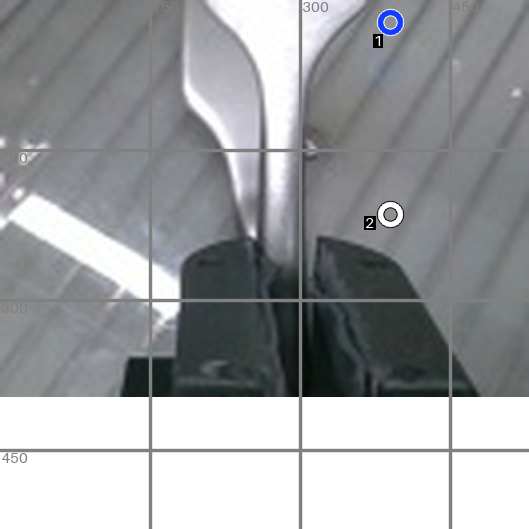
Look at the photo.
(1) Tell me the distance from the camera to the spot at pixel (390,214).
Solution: About 18.5 centimetres from the camera.
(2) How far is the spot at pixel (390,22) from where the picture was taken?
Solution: 20.6 centimetres, roughly.
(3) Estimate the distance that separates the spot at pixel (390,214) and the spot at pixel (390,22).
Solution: Close to 4.9 centimetres.
